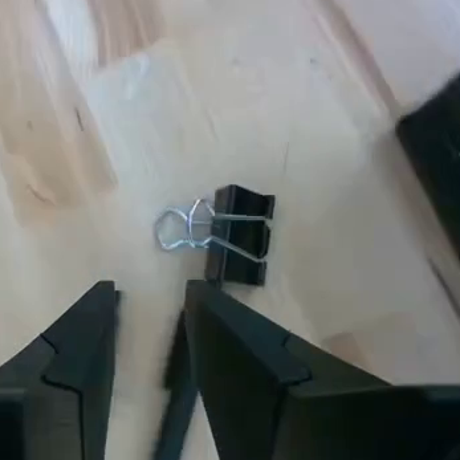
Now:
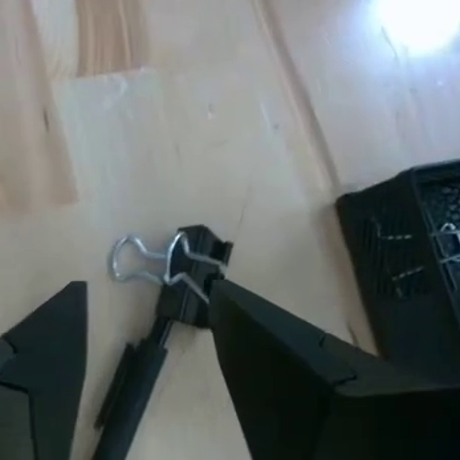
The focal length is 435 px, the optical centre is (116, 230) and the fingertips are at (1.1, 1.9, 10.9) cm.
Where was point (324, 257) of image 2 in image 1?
[390, 190]
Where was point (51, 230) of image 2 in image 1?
[97, 216]
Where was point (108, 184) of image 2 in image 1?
[143, 163]
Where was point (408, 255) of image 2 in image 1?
out of view
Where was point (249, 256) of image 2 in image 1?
[299, 204]
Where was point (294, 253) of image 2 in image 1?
[354, 191]
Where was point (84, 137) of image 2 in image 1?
[114, 123]
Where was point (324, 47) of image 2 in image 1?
out of view
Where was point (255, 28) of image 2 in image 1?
out of view
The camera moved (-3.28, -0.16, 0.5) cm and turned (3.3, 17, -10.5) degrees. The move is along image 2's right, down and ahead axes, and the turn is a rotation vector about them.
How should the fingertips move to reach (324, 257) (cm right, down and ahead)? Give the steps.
In image 1: (390, 190)
Lens distortion: small
Corrected for the turn = (390, 190) rotated by (-3.3, -17, 10.5) degrees = (235, 252)
Shift in x = 235 − 324 = -89 px
Pixels from centre = 235 − 116 = 119 px
Depth = (focal length × move right − pixels from centre × move ahead) / shift = (435 × (-3.28) − 119 × 0.5) / (-89) = (-1426.8 − 59.5) / (-89) = -1486.3 / (-89) = 16.7 cm
Right of the camera = (x − centre x) × depth / focal length = (324 − 116) × 16.7 / 435 = 8.0 cm
Down from the camera = (y − centre y) × depth / focal length = (257 − 230) × 16.7 / 435 = 1.0 cm
Offset = (right, down, depth) − fingertips = (8.0, 1.0, 16.7) − (1.1, 1.9, 10.9) = (6.9, -0.9, 5.8) cm
Between the fingers? no
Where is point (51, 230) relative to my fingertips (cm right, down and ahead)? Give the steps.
In image 1: (97, 216)
Lens distortion: small
Corrected for the turn = (97, 216) rotated by (-3.3, -17, 10.5) degrees = (-37, 225)
Shift in x = -37 − 51 = -88 px
Pixels from centre = -37 − 116 = -153 px
Depth = (focal length × move right − pixels from centre × move ahead) / shift = (435 × (-3.28) − (-153) × 0.5) / (-88) = (-1426.8 − (-76.5)) / (-88) = -1350.3 / (-88) = 15.3 cm
Right of the camera = (x − centre x) × depth / focal length = (51 − 116) × 15.3 / 435 = -2.3 cm
Down from the camera = (y − centre y) × depth / focal length = (230 − 230) × 15.3 / 435 = 0.0 cm
Offset = (right, down, depth) − fingertips = (-2.3, 0.0, 15.3) − (1.1, 1.9, 10.9) = (-3.4, -1.9, 4.4) cm
Between the fingers? no
